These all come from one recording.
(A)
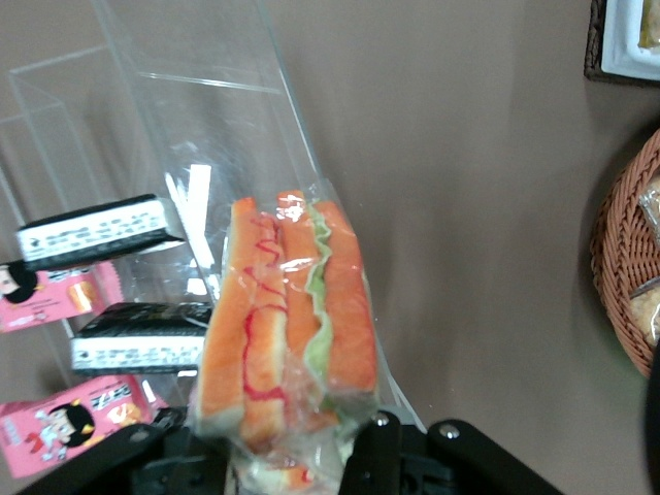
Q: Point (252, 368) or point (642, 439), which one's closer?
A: point (252, 368)
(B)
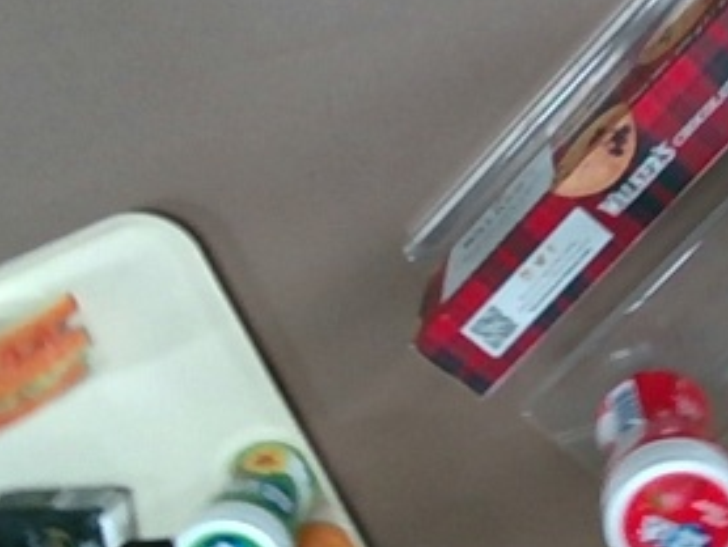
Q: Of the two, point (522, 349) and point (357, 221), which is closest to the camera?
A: point (522, 349)
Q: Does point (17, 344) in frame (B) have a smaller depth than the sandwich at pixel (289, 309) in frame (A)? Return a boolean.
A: False
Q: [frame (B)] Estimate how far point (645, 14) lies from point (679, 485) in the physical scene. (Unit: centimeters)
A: 23.2
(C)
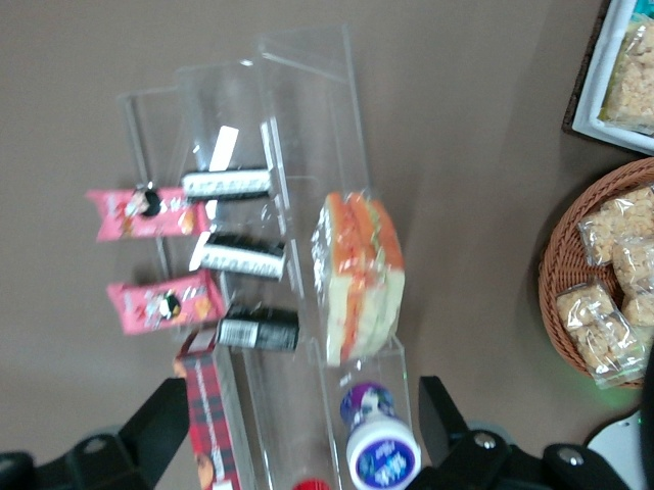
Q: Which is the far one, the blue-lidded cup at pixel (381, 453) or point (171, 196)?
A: point (171, 196)
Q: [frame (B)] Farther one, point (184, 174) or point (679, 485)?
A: point (184, 174)
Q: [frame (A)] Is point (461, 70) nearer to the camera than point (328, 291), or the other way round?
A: point (328, 291)
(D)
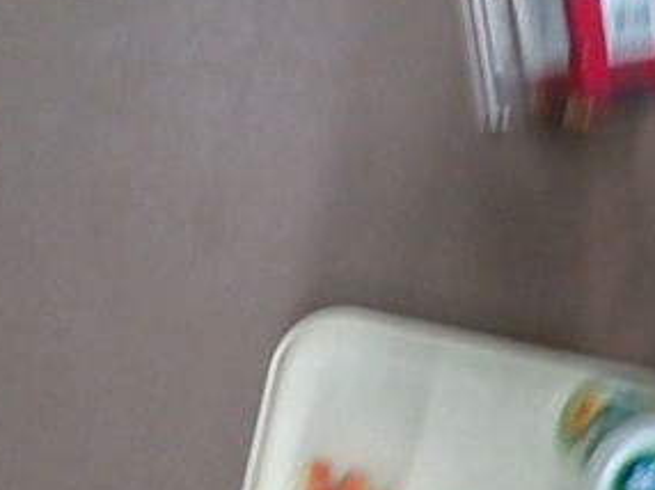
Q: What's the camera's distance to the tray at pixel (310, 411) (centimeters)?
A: 43.3
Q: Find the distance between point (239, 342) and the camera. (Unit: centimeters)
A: 43.1
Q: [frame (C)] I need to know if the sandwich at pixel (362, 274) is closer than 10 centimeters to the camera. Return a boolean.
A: False
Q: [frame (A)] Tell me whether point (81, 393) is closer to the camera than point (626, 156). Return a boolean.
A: True
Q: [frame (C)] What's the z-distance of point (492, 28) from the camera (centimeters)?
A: 47.4
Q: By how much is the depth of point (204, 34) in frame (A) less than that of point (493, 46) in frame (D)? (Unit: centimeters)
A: 6.9
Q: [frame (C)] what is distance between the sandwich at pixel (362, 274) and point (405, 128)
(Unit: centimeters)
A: 29.4
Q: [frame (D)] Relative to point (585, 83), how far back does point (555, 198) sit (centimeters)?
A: 11.7
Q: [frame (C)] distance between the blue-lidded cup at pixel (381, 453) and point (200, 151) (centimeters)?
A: 37.6
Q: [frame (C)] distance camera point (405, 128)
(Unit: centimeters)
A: 48.5
